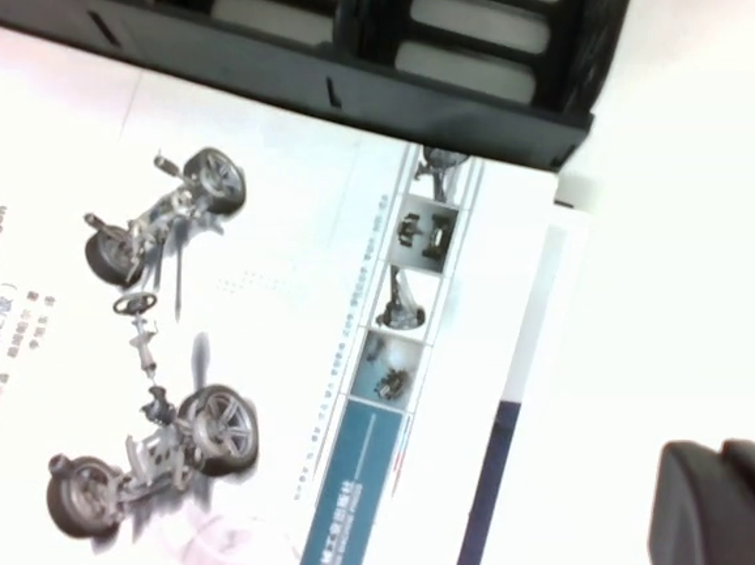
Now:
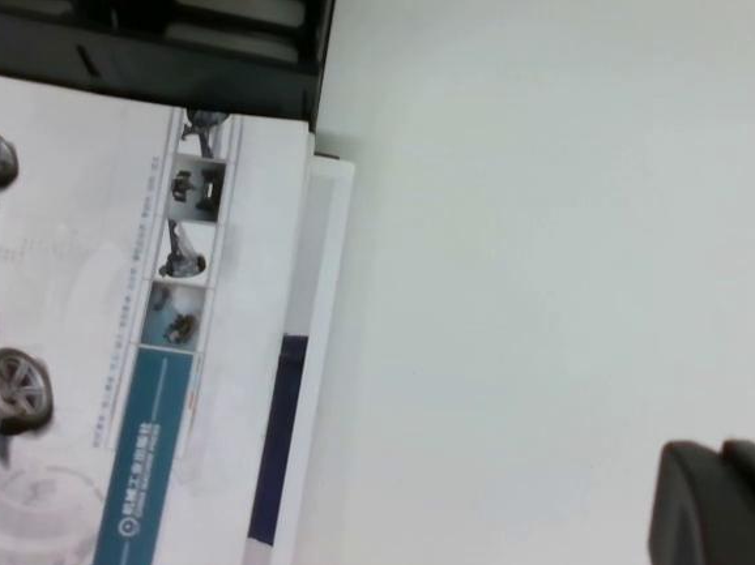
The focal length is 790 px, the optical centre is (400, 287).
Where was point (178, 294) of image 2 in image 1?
[393, 346]
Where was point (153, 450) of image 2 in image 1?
[353, 512]
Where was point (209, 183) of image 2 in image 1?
[439, 229]
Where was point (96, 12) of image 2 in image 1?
[349, 42]
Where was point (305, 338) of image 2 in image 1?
[517, 406]
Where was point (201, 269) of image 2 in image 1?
[420, 322]
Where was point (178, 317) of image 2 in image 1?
[390, 372]
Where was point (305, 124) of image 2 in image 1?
[552, 176]
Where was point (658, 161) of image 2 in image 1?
out of view
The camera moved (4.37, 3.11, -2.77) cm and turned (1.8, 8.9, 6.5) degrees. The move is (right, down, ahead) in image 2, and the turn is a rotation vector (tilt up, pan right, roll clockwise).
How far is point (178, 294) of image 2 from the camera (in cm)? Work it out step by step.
Same point in image 1: (393, 346)
Lens distortion: small
Without the rotation = (393, 346) rotated by (-1.8, -8.9, -6.5) degrees = (277, 379)
Disparity in x = 277 − 178 = 99 px
Pixels from centre = 277 − 400 = -123 px
Depth = (focal length × move right − pixels from centre × move ahead) / disparity = (790 × 4.37 − (-123) × (-2.77)) / 99 = (3452.3 − 340.71) / 99 = 3111.59 / 99 = 31.4 cm
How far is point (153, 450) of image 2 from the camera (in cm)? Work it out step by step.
Same point in image 1: (353, 512)
Lens distortion: small
Without the rotation = (353, 512) rotated by (-1.8, -8.9, -6.5) degrees = (255, 555)
Disparity in y = 555 − 450 = 105 px
Pixels from centre = 555 − 287 = 268 px
Depth = (focal length × move down − pixels from centre × move ahead) / disparity = (790 × 3.11 − 268 × (-2.77)) / 105 = (2456.9 − (-742.36)) / 105 = 3199.26 / 105 = 30.5 cm
